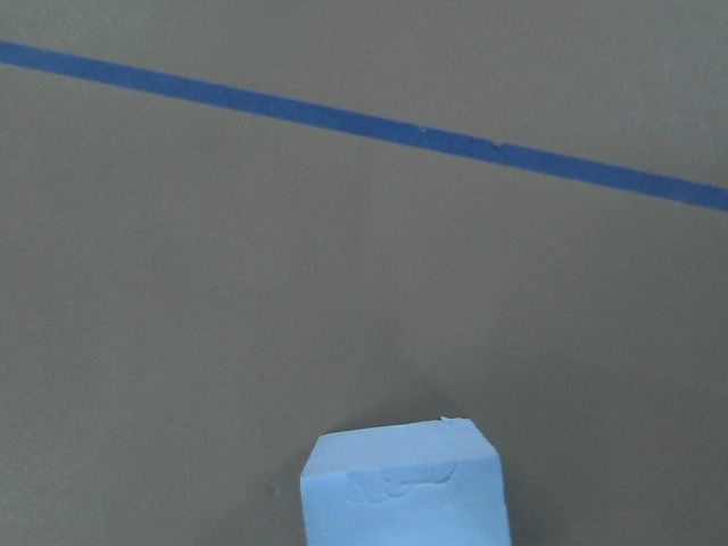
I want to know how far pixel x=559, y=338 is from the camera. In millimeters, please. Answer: 219 millimeters
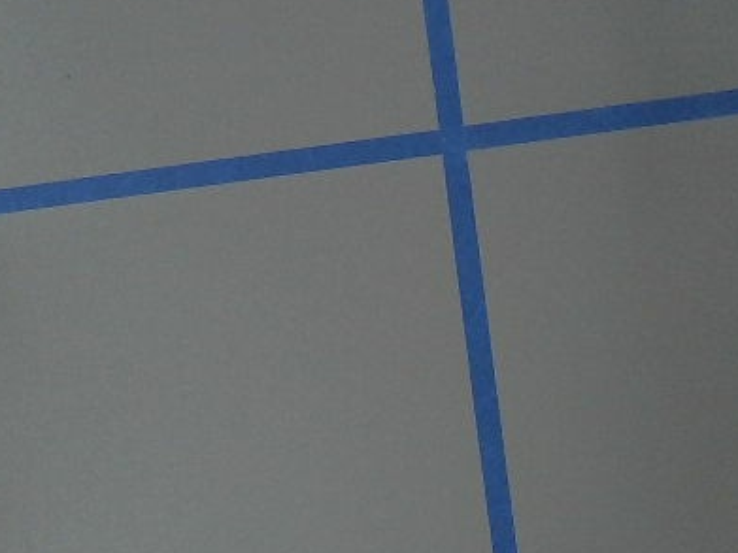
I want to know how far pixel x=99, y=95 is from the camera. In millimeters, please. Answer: 363 millimeters
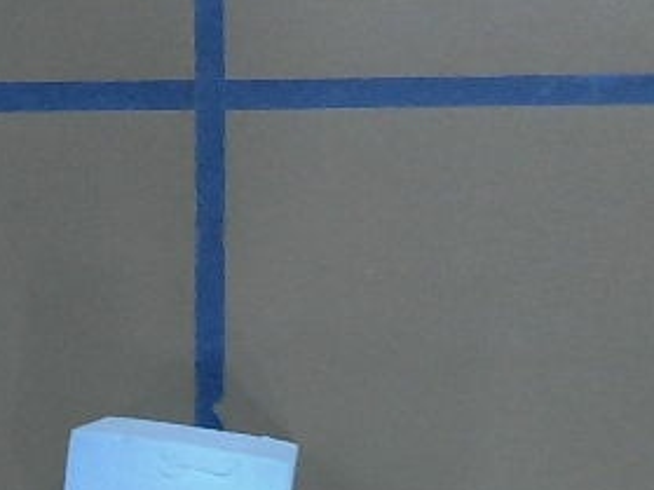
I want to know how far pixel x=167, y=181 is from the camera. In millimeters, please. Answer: 325 millimeters
